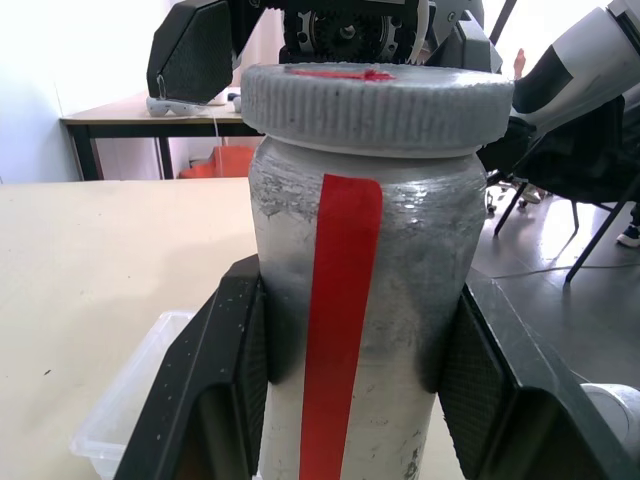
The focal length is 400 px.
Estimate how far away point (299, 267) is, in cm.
6.8
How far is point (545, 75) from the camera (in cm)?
30.2
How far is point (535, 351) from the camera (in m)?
0.062
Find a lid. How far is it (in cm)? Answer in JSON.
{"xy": [410, 110], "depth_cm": 5.7}
